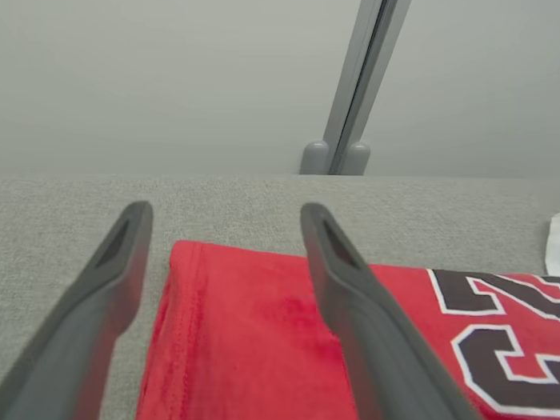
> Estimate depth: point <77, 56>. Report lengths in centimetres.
Depth: 47.5 centimetres.
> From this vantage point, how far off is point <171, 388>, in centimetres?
About 17.0 centimetres.
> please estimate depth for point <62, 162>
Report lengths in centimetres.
Maybe 56.4 centimetres.
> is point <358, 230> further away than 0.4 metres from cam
No.
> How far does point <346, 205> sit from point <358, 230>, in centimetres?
About 3.3 centimetres apart.
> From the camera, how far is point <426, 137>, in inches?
25.3 inches, roughly.
